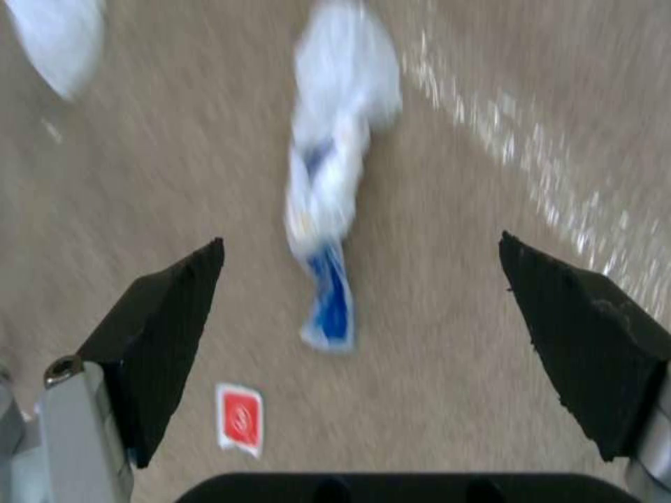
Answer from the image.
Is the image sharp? No, the image is noticeably blurry.
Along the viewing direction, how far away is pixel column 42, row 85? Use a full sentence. Along the camera's viewing axis, pixel column 42, row 85 is 33.1 centimeters out.
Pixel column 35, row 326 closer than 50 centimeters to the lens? Yes
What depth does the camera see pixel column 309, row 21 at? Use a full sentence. By my estimate, pixel column 309, row 21 is 25.7 centimeters from the camera.
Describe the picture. A gripper with two black fingers is over a brownish surface holding a crumpled white and blue plastic item, a small red and white packet, and part of another white item at the top left.
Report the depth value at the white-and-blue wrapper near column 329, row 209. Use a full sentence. The camera is separated from the white-and-blue wrapper near column 329, row 209 by 23.4 centimeters.
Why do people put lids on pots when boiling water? A lid traps heat, so the water boils faster and uses less energy.
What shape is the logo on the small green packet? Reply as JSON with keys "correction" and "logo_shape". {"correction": "The small packet is red and white, not green.", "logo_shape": "roughly round"}
